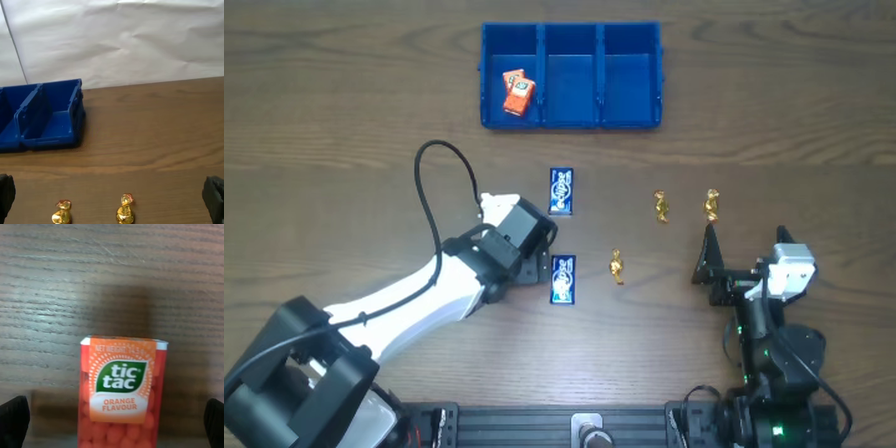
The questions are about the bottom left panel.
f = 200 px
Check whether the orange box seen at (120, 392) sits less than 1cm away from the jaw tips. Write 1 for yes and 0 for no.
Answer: 0
